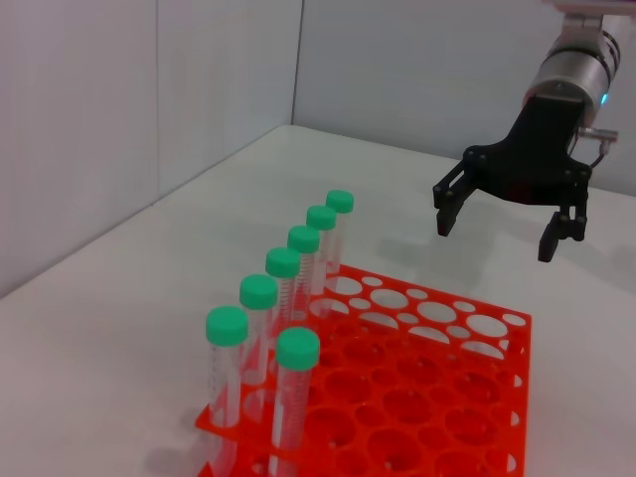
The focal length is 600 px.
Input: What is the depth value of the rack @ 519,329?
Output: 17.3 in
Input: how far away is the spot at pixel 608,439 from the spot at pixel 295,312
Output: 9.3 in
